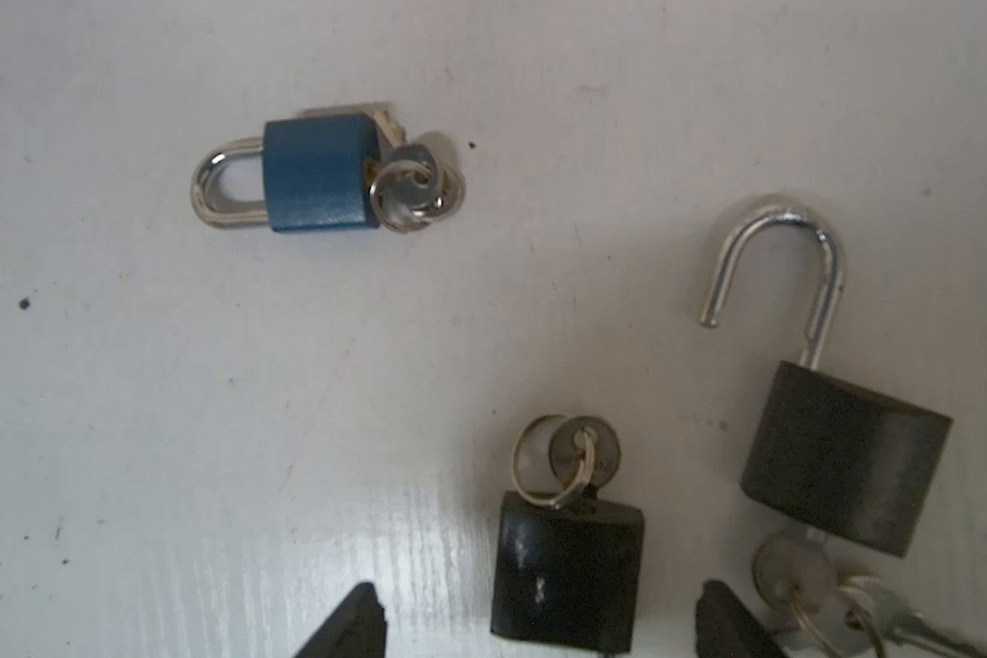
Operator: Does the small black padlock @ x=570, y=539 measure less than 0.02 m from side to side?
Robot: No.
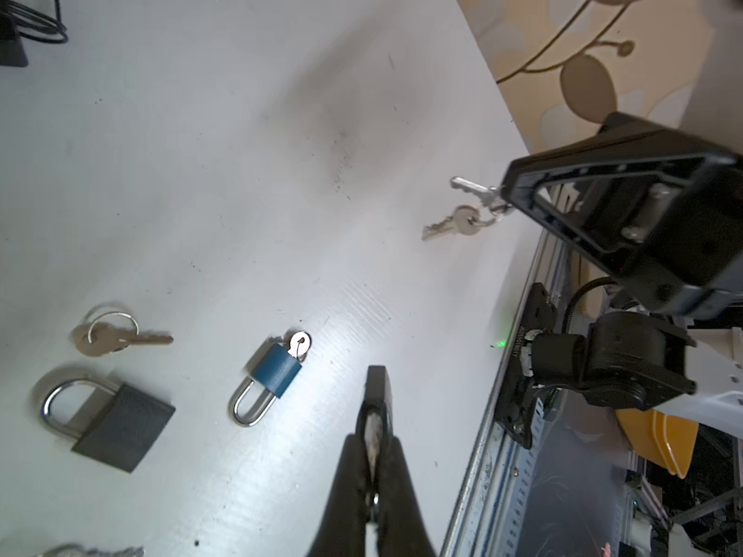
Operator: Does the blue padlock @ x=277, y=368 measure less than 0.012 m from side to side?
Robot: No.
